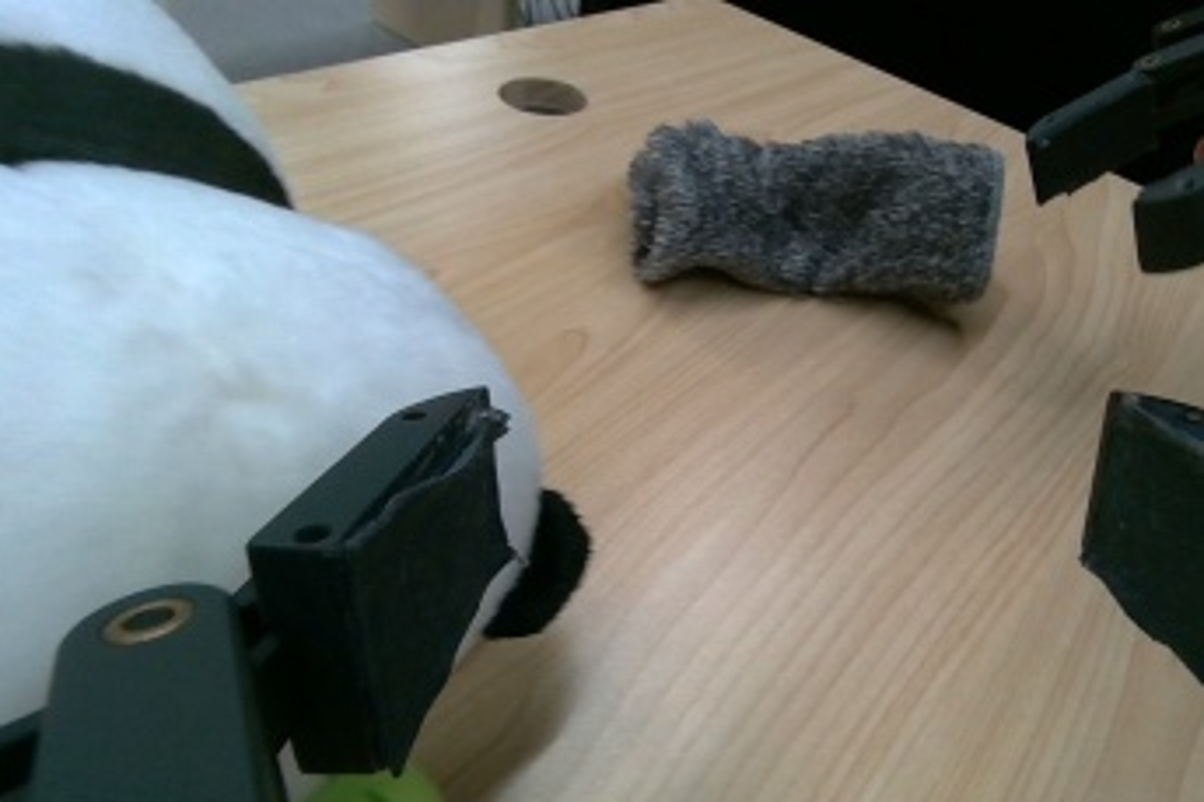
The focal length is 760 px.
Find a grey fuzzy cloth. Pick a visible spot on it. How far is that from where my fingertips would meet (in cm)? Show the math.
Where the fingertips would meet: at (785, 434), depth ≈ 11.2 cm
Grey fuzzy cloth: at (845, 215), depth ≈ 31.8 cm
Forward = object depth - fingertip depth = 31.8 - 11.2 = 20.6 cm
Right of the fingertips ≈ 4.4 cm
Down from the fingertips ≈ -8.8 cm
Total distance = √(forward² + right² + down²) = √(20.6² + 4.4² + (-8.8)²) = 22.8 cm
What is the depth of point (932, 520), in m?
0.249
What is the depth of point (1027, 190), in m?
0.446
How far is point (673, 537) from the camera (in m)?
0.226
